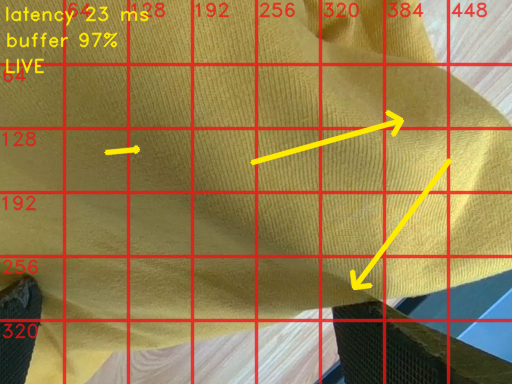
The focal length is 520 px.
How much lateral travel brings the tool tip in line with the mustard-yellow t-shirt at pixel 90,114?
Left: 1.6 cm.

